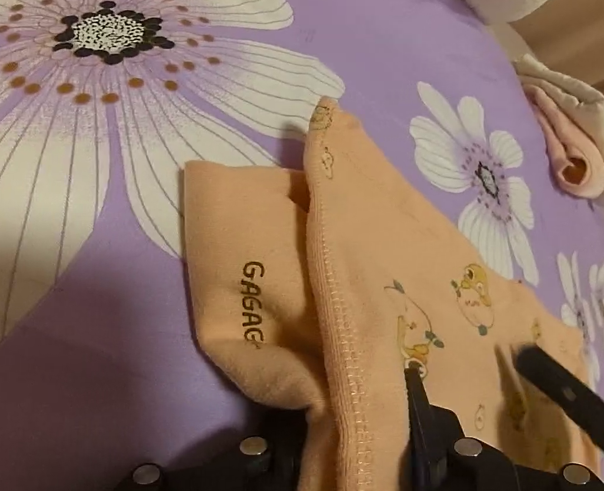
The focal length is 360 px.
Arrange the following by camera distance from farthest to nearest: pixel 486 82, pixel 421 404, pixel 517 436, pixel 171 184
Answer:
pixel 486 82 > pixel 517 436 > pixel 171 184 > pixel 421 404

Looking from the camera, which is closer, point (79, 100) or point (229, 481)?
point (229, 481)

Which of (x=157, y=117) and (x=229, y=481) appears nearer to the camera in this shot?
(x=229, y=481)

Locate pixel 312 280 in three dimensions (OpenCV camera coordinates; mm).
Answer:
(3, 10, 108)

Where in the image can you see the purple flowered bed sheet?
[12,295]

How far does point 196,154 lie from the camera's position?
4.84 inches

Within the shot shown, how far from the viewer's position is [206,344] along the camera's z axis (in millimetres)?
95

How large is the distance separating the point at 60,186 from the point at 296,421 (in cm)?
9.5

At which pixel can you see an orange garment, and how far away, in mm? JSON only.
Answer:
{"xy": [423, 260], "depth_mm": 170}

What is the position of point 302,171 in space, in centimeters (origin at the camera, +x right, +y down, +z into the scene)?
(0.0, -2.8, 13.9)

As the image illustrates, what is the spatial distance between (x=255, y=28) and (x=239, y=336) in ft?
0.547

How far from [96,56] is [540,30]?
1.359 meters

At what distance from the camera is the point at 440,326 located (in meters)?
0.155

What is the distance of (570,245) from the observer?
449 mm

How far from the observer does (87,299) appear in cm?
8.3

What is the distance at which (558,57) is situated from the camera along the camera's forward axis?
94.4 centimetres

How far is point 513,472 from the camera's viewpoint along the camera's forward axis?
0.186 ft

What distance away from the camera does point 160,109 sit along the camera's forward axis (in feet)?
0.395
